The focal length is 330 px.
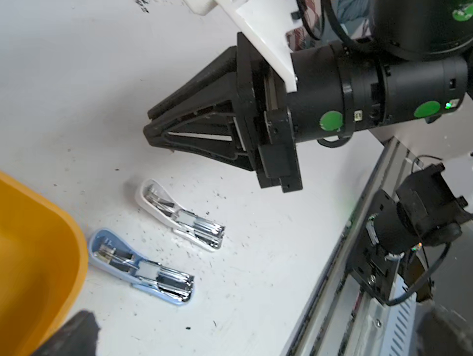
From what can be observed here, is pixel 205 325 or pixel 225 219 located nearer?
pixel 205 325

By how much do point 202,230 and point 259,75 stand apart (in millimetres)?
222

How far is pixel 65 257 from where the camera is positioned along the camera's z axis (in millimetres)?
273

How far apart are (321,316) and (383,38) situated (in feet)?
1.09

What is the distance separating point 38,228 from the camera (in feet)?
0.92

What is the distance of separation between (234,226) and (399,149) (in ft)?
1.62

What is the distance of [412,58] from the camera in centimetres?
16.0

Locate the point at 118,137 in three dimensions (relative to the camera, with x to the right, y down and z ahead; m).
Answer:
(-0.138, -0.047, 0.396)

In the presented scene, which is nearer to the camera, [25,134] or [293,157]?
[293,157]

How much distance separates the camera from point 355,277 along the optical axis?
18.22 inches

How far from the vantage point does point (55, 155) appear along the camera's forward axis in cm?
35.0

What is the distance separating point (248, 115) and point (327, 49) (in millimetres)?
64

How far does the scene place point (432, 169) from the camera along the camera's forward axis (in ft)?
1.37

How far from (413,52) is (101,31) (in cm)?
44.0

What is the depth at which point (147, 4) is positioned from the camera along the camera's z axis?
21.68 inches

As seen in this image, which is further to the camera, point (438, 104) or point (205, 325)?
point (205, 325)

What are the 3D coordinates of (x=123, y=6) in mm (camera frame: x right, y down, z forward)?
(-182, -261, 519)

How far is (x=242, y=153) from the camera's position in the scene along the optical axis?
0.22 meters

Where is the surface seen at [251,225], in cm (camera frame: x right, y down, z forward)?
(2.0, 5.3, 42.6)

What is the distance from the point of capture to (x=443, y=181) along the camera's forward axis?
40.9cm

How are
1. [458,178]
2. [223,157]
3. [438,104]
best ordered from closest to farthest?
[438,104] < [223,157] < [458,178]

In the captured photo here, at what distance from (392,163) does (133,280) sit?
0.57 metres

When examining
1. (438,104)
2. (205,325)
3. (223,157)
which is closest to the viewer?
(438,104)
